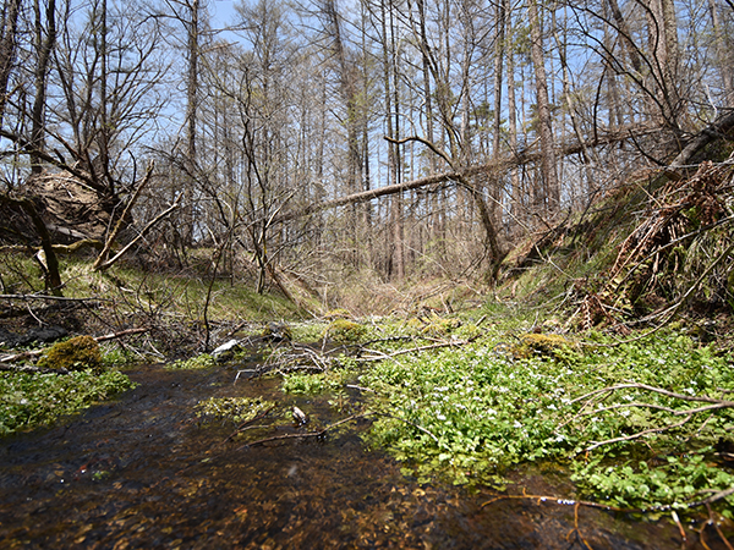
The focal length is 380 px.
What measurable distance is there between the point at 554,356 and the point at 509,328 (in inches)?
70.0

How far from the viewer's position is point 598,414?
107 inches

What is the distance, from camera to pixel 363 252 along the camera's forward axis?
1617 cm

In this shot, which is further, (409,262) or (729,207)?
(409,262)

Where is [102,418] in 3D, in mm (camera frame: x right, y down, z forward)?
(-2406, 1311, 3572)

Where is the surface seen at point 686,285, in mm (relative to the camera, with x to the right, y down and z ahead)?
(3881, 125, 4494)

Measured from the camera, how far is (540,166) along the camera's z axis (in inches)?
409

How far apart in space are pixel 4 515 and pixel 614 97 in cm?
1937

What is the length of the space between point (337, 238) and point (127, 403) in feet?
38.4

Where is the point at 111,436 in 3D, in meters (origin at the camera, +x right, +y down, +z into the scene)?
(-2.06, 1.31, 3.17)

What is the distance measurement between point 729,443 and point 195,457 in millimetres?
3415

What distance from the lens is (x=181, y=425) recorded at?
3.43 m

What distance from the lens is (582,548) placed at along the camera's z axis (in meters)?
1.68

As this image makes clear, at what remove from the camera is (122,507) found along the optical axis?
2161mm

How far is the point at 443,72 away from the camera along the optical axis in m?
10.8

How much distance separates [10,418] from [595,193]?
8.50 metres

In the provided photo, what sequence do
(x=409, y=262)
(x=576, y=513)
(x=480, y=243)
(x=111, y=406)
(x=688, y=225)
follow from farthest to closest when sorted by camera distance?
(x=409, y=262) → (x=480, y=243) → (x=688, y=225) → (x=111, y=406) → (x=576, y=513)

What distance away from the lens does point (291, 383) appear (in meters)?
4.48

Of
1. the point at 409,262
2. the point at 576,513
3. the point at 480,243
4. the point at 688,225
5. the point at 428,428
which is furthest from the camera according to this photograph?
the point at 409,262

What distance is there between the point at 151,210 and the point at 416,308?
26.1ft

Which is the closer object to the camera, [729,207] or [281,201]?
[729,207]

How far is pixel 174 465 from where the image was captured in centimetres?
268

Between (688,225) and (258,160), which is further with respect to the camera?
(258,160)
